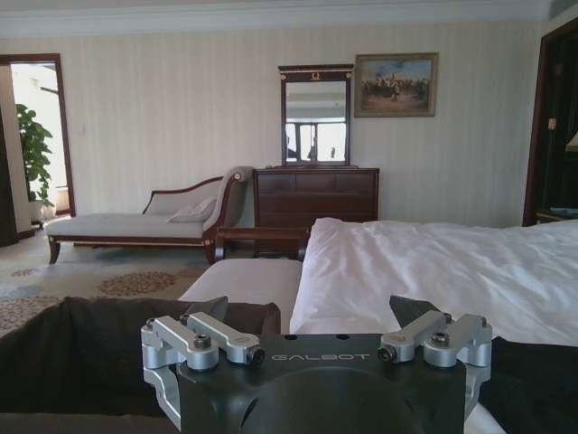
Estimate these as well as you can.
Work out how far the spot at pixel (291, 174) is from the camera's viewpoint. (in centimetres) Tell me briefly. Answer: The range from the camera to the spot at pixel (291, 174) is 319.8 centimetres.
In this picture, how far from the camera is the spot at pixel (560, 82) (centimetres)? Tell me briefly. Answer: The spot at pixel (560, 82) lies at roughly 317.9 centimetres from the camera.
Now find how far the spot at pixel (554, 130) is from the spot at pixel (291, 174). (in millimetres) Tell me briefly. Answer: The distance from the spot at pixel (291, 174) to the spot at pixel (554, 130) is 2465 millimetres.
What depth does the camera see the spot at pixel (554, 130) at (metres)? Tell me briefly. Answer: The distance from the camera to the spot at pixel (554, 130) is 3.242 metres.
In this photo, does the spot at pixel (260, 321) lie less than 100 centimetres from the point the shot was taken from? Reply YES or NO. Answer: YES
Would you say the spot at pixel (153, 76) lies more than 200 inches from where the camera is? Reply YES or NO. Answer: NO
